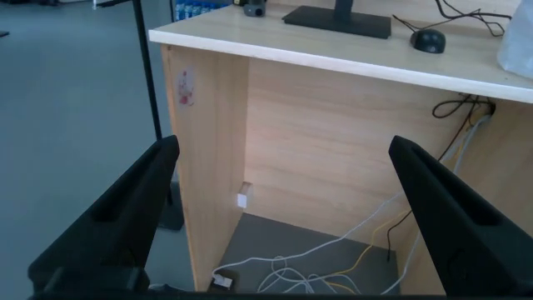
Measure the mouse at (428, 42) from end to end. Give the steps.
Real span ~ 4.5 cm
Edges: (428, 28), (428, 52)
Apparent span = 52 - 28 = 24 px
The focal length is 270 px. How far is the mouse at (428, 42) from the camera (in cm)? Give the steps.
Distance = focal length * real span / apparent span = 270 * 4.5 / 24 = 50.6 cm
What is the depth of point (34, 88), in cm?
230.5
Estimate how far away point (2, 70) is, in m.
2.48
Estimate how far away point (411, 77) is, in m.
0.40
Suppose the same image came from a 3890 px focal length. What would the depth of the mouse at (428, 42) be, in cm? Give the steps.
Distance = focal length * real span / apparent span = 3890 * 4.5 / 24 = 729.4 cm
